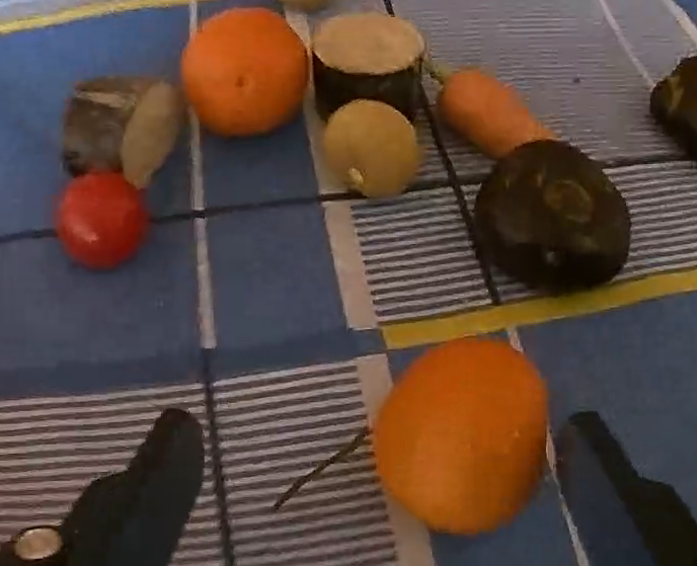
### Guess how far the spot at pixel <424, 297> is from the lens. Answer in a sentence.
The z-distance from the camera to the spot at pixel <424, 297> is 16.6 centimetres.

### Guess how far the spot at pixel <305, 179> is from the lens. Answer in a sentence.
The z-distance from the camera to the spot at pixel <305, 179> is 18.5 centimetres.

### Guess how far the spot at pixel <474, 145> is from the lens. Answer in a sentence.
The z-distance from the camera to the spot at pixel <474, 145> is 19.4 centimetres.

